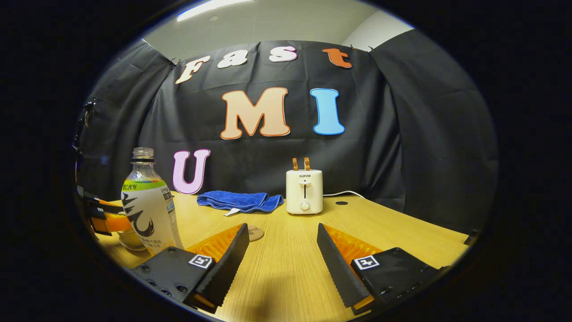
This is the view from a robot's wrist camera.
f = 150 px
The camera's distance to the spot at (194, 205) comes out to 0.509 m.
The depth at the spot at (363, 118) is 0.649 m.
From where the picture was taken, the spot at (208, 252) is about 0.080 m away.
